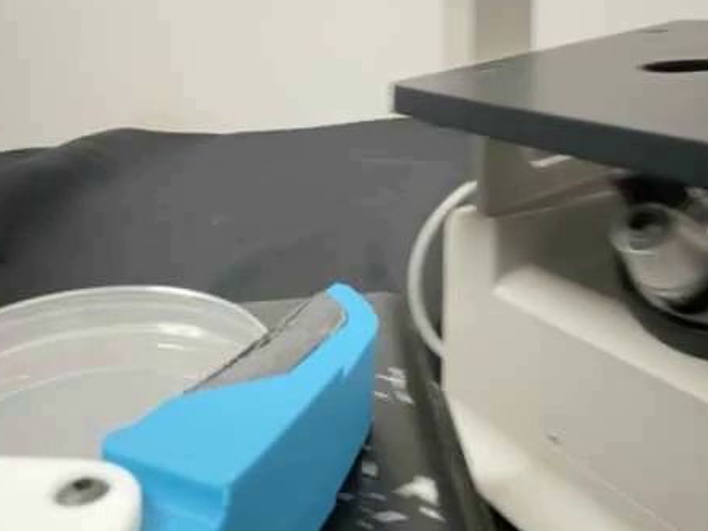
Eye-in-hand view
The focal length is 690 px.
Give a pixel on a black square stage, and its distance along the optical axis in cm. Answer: (656, 96), 22.0 cm
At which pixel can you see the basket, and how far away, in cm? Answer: No basket in view, so I can't say.
